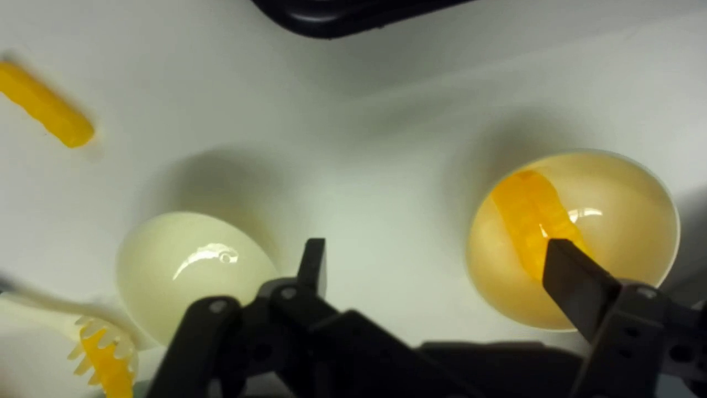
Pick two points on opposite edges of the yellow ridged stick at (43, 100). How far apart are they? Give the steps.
Physical size ~ 1.7 cm
Edges: (31, 116), (53, 89)
Apparent size = sqrt((53 - 31)**2 + (116 - 89)**2) = 35 px
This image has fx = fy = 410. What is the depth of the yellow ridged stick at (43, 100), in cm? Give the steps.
Distance from the camera = focal length * physical size / apparent size = 410 * 1.7 / 35 = 19.9 cm
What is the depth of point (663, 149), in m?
0.183
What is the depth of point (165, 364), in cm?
8.8
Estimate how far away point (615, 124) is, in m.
0.181
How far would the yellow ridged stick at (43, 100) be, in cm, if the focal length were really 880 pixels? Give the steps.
Distance from the camera = focal length * physical size / apparent size = 880 * 1.7 / 35 = 42.7 cm
